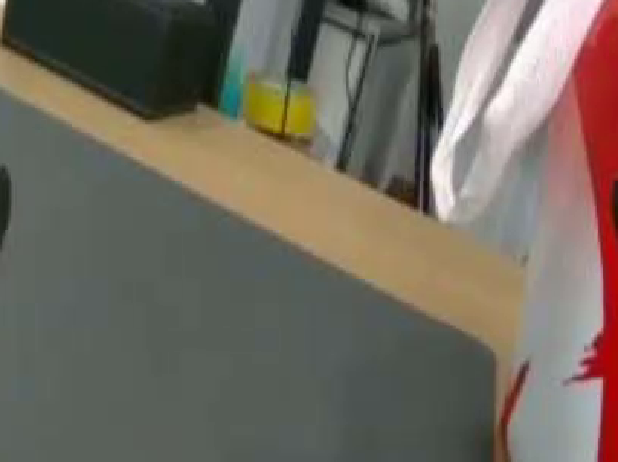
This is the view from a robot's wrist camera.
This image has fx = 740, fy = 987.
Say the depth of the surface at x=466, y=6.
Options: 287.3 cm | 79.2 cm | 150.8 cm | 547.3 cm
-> 287.3 cm
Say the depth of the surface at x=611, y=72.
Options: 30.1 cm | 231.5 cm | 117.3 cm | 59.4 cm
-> 30.1 cm
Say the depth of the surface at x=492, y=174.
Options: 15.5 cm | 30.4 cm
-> 30.4 cm
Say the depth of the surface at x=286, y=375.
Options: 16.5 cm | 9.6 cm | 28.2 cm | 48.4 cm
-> 48.4 cm
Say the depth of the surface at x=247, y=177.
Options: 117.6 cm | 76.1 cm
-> 76.1 cm
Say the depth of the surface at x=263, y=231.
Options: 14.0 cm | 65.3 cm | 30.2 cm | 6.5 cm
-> 65.3 cm
